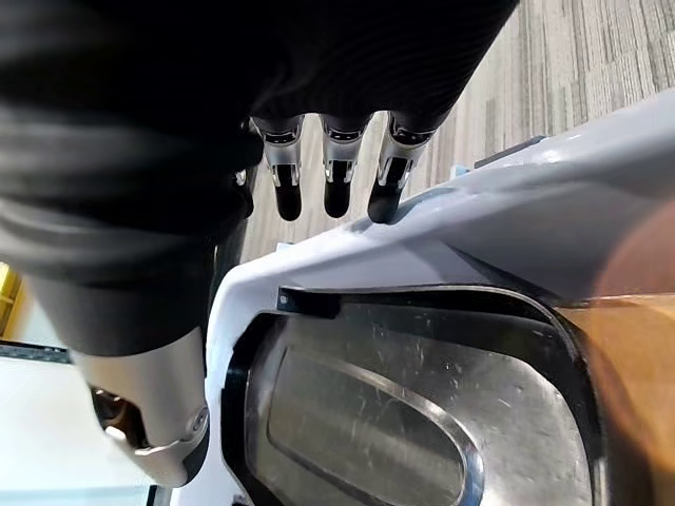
Query: What's the distance to the spot at pixel [428, 86] from the camera position?
Result: Around 3.0 in.
Query: What's the distance to the spot at pixel [380, 178] from the camera position?
Result: Maybe 5.6 in.
Query: Need to know if the spot at pixel [382, 103] is further from the camera than the spot at pixel [527, 478]. Write 1 for yes and 0 for no.
Result: 0
Query: Give me the depth of the spot at pixel [488, 374].
Result: It's roughly 5.5 in from the lens.
